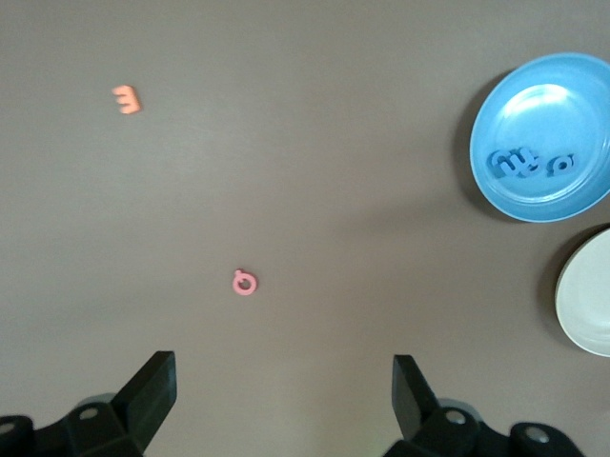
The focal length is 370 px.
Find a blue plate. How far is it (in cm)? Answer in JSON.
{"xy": [540, 130], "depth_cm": 46.3}
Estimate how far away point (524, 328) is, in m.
0.537
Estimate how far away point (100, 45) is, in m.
0.456
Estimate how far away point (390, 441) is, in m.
0.592
